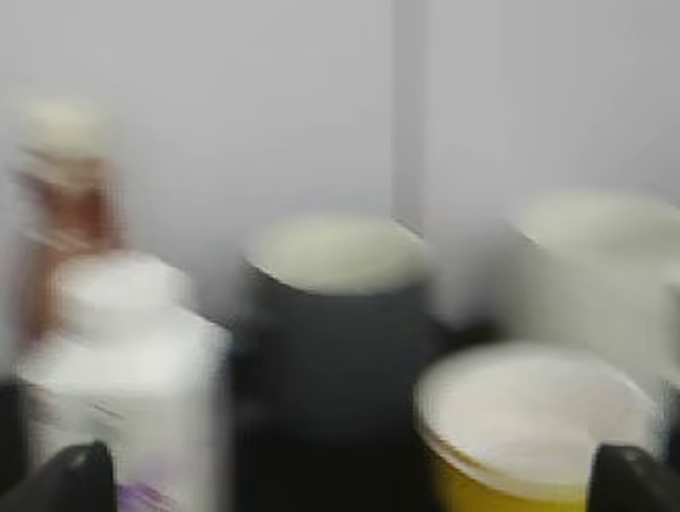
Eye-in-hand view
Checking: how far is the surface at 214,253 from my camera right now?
About 513 mm
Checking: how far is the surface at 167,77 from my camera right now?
About 472 mm
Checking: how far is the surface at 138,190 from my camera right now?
About 490 mm
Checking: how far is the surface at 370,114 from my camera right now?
About 505 mm
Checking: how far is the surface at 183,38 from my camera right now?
About 466 mm
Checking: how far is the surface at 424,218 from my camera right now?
About 535 mm
